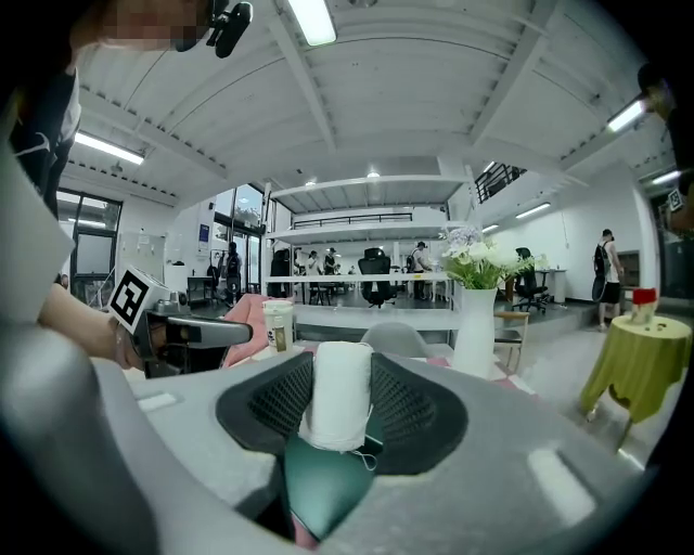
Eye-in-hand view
Looking through the camera, the white roll @ column 339, row 397 is about 0.1m away.
Looking through the camera, the point at column 429, row 307 is about 3.1m away.
Looking through the camera, the point at column 382, row 177 is about 1.3m away.
